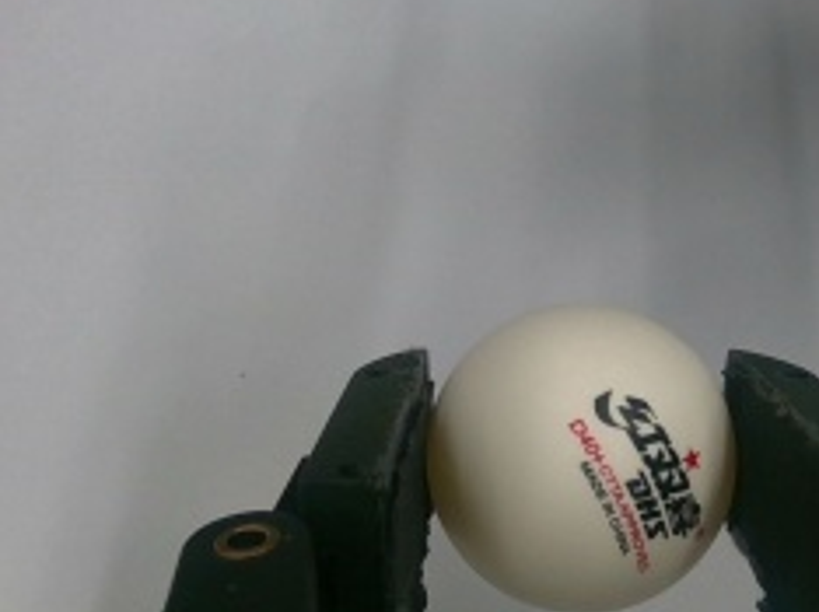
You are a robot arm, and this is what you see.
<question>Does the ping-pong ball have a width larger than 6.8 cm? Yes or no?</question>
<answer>no</answer>
